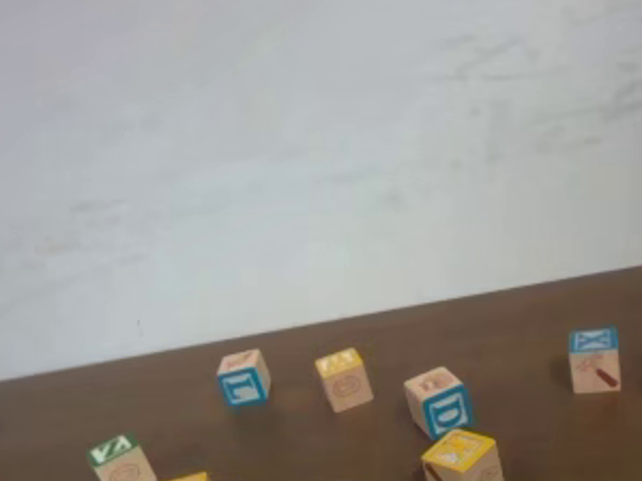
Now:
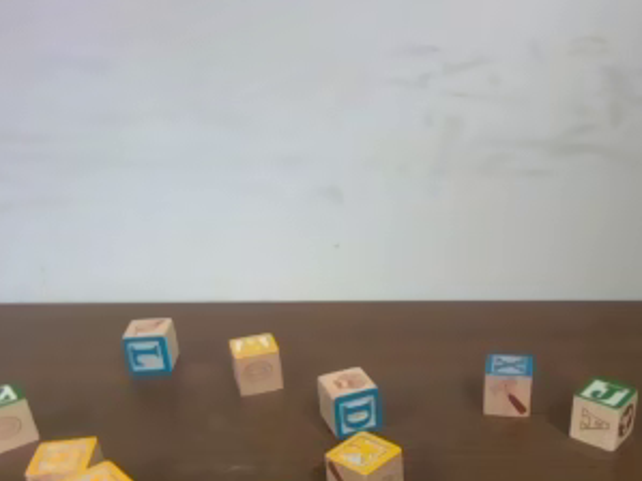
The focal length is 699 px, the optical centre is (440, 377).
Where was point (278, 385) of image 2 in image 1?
[368, 397]
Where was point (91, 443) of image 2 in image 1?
[202, 478]
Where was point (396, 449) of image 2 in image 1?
[489, 442]
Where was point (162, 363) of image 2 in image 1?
[256, 393]
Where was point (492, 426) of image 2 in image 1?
[585, 404]
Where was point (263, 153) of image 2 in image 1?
[318, 175]
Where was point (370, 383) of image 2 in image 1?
[455, 380]
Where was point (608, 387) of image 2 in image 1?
out of view
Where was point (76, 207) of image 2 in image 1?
[157, 259]
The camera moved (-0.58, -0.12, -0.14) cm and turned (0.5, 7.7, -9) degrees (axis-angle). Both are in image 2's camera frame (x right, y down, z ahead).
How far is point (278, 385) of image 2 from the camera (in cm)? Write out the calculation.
In image 1: (368, 397)
Lens distortion: small
With the camera's turn undone = (368, 397) rotated by (-0.5, -7.7, 9) degrees = (269, 384)
Parallax in x = 269 − 278 = -9 px, too small to triangulate
Depth by eye ≈ 49.5 cm
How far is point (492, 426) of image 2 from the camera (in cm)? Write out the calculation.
In image 1: (585, 404)
Lens distortion: small
With the camera's turn undone = (585, 404) rotated by (-0.5, -7.7, 9) degrees = (483, 424)
Parallax in x = 483 − 492 = -9 px, too small to triangulate
Depth by eye ≈ 45.1 cm
